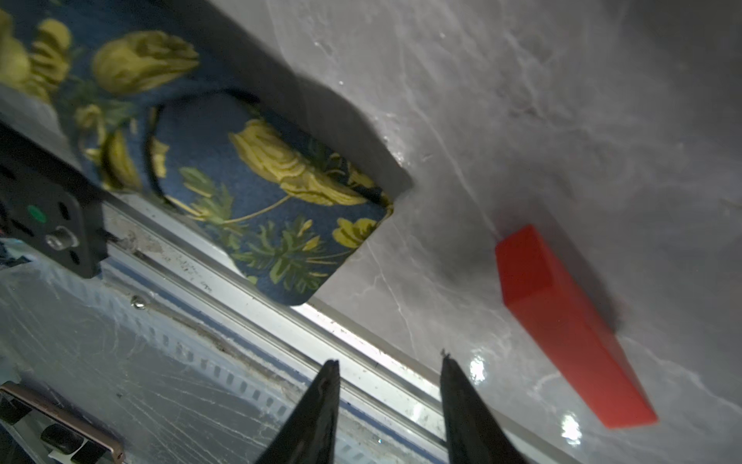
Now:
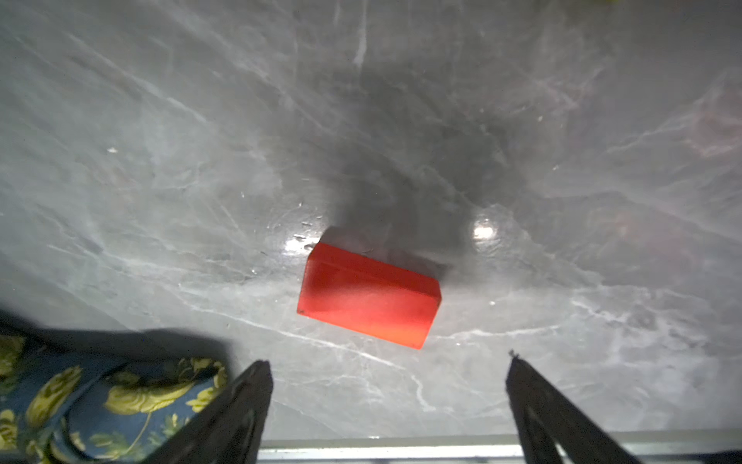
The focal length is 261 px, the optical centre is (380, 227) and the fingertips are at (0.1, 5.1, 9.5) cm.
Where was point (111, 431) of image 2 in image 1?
[220, 181]
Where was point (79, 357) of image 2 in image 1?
[186, 33]
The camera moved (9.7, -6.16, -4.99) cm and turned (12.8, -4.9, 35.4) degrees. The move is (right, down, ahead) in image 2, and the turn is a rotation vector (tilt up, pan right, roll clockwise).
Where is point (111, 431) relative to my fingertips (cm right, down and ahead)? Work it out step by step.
Same point in image 1: (220, 181)
Lens distortion: small
Corrected for the turn = (220, 181) rotated by (-12.8, 4.9, -35.4) degrees = (265, 329)
Shift in x = 265 - 111 = 154 px
Pixels from centre = 265 - 380 = -115 px
Depth = (focal length * move right - pixels from centre * move ahead) / shift = (261 * 9.7 - (-115) * (-4.99)) / 154 = (2531.7 - 573.85) / 154 = 1957.85 / 154 = 12.7 cm
Right of the camera ≈ -13.1 cm
Down from the camera ≈ 9.3 cm
Offset = (right, down, depth) - fingertips = (-13.1, 9.3, 12.7) - (0.1, 5.1, 9.5) = (-13.2, 4.2, 3.2) cm
If I closed now, would that point be between the fingertips? no
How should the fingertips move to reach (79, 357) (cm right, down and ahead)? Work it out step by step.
Same point in image 1: (186, 33)
Lens distortion: small, but non-square pixels can throw off triangulation
Estimated depth ≈ 14.6 cm
Right of the camera ≈ -16.9 cm
Down from the camera ≈ 6.8 cm
Offset = (right, down, depth) - fingertips = (-16.9, 6.8, 14.6) - (0.1, 5.1, 9.5) = (-17.0, 1.7, 5.1) cm
If I closed now, would that point be between the fingertips? no
